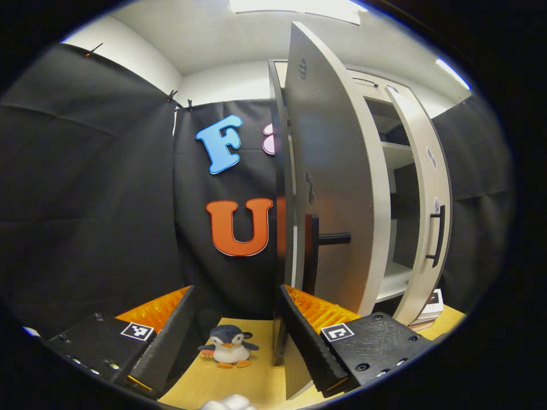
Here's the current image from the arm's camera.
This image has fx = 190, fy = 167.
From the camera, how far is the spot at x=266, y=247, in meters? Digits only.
0.829
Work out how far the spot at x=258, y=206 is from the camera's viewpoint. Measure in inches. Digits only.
32.8
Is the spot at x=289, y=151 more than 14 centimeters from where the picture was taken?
Yes.
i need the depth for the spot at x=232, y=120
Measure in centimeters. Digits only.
86.7
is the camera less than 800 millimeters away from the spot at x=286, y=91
Yes.
